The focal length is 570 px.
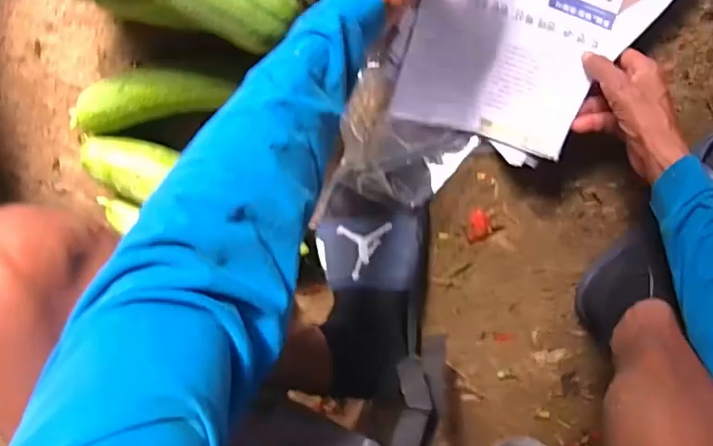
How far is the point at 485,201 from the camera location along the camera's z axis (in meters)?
0.59

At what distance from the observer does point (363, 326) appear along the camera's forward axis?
22.61 inches

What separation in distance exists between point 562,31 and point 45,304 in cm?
47.8

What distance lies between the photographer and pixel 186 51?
631mm

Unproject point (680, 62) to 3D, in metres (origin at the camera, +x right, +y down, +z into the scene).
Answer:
(0.322, -0.161, 0.484)

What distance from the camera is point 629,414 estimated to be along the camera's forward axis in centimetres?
30.6

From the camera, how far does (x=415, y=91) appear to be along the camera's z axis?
1.582 feet

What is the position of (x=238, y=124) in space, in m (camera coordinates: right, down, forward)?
(-0.067, -0.056, 0.319)

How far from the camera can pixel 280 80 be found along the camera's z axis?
346 millimetres

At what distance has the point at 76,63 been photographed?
23.67 inches

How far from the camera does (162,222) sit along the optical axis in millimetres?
277

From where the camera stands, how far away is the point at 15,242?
0.26 metres

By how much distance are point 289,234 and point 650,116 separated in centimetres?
30.7

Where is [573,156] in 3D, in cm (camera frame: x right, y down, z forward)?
(22.3, -6.9, 55.3)

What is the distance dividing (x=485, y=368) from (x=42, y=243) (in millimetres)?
553
